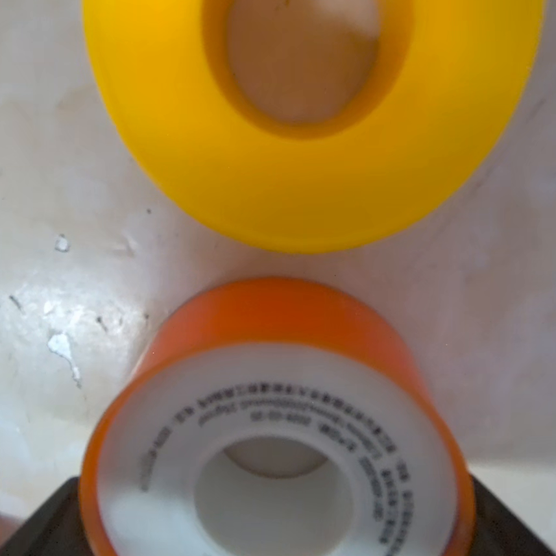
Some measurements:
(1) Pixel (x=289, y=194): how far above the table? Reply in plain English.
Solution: Its height is 0.025 m.
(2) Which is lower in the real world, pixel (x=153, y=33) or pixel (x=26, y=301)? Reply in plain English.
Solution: Pixel (x=26, y=301) is lower.
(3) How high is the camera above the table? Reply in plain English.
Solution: It's 0.088 m up.
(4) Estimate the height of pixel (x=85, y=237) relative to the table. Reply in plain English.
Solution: Its height is 0.000 m.
